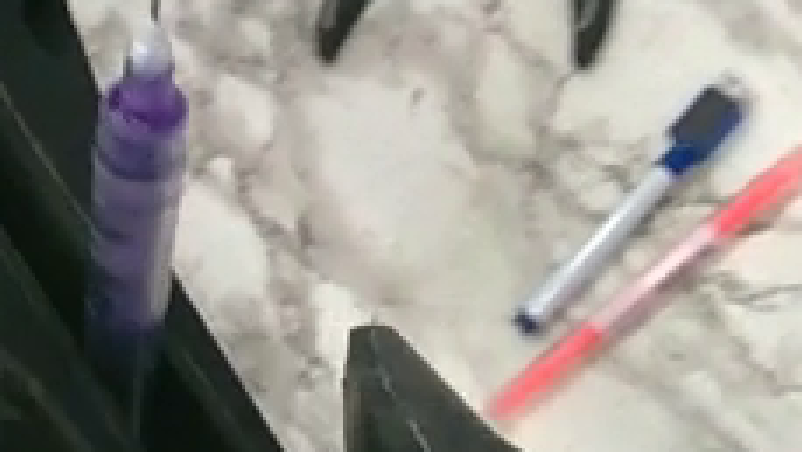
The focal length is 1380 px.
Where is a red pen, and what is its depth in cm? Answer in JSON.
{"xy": [772, 187], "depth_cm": 44.1}
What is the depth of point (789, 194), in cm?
44.1
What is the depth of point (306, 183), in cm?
53.6
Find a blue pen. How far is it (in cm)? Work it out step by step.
Location: (712, 117)
Edges: (517, 325), (734, 96)
Span in the image = √((734 − 517)² + (325 − 96)²) = 315 px
Real span ≈ 10.4 cm
Distance = focal length × real span ÷ span in the image = 1380 × 10.4 ÷ 315 = 45.6 cm
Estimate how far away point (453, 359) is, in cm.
47.1
